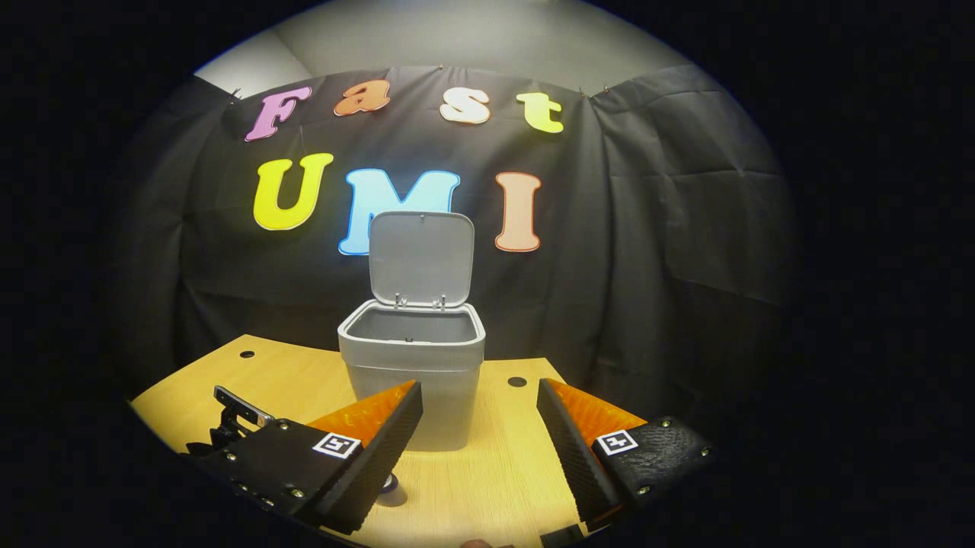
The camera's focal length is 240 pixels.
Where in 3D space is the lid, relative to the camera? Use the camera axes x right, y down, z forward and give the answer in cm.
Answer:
[-11.9, -8.4, 44.2]
